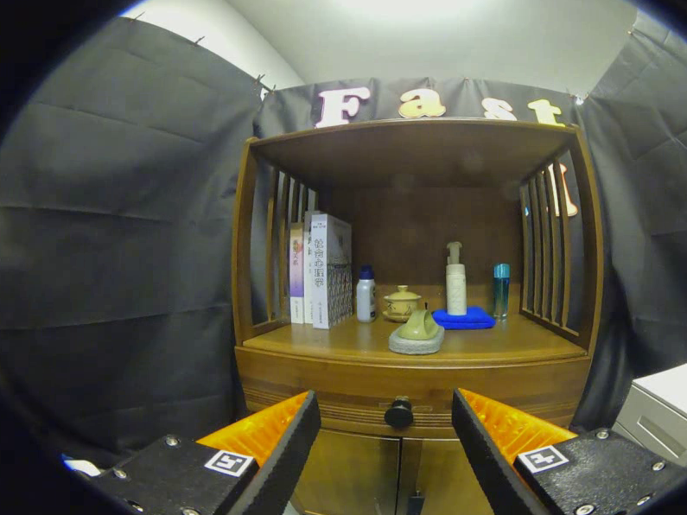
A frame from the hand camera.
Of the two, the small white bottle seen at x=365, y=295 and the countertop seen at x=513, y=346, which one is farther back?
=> The small white bottle is the more distant one.
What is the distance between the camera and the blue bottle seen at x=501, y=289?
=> 0.536 m from the camera.
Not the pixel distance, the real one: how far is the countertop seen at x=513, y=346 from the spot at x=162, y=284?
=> 0.982 m or so.
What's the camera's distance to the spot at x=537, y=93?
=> The spot at x=537, y=93 sits about 1.111 m away.
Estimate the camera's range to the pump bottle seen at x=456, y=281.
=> Its depth is about 0.570 m.
